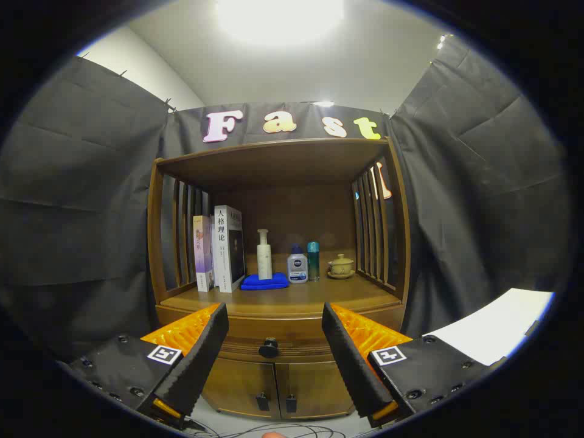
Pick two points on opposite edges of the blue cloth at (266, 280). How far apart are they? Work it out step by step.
Real size ≈ 12.7 cm
Opposite edges: (242, 282), (287, 280)
Size in pixels = √((287 − 242)² + (282 − 280)²) = 45 px
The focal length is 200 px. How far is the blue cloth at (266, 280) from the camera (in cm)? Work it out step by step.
Distance = focal length × real size ÷ size in pixels = 200 × 12.7 ÷ 45 = 56.4 cm
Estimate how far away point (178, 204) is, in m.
0.497
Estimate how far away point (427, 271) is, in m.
0.919
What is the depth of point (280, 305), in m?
0.406
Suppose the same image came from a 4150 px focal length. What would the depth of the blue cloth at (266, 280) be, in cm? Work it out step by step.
Distance = focal length × real size ÷ size in pixels = 4150 × 12.7 ÷ 45 = 1171.2 cm
